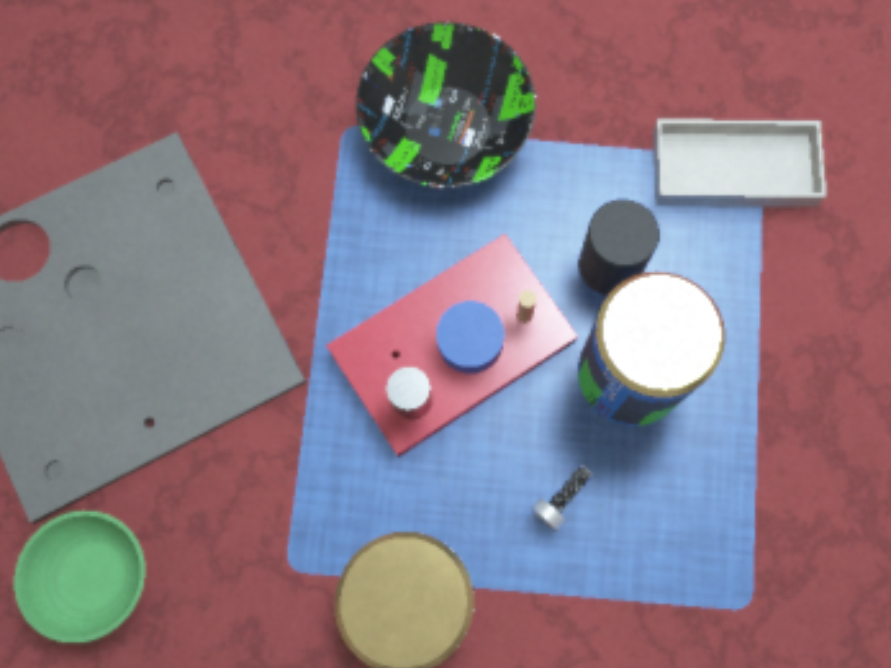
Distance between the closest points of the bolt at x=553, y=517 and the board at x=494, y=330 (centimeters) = 7.1
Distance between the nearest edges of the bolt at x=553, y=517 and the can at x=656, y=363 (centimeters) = 3.7
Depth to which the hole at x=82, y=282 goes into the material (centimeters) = 0.6
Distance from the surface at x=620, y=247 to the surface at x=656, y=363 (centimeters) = 9.8
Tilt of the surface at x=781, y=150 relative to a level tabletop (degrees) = 0
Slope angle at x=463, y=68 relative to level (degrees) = 44
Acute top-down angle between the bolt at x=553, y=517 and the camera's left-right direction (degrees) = 48
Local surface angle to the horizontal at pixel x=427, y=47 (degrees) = 48
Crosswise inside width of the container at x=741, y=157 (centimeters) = 5.2
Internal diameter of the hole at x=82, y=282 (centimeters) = 2.5
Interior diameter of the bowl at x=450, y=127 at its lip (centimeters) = 12.0
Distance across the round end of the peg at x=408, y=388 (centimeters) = 2.6
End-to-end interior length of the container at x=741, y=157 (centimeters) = 11.0
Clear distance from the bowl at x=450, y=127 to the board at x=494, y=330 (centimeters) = 4.0
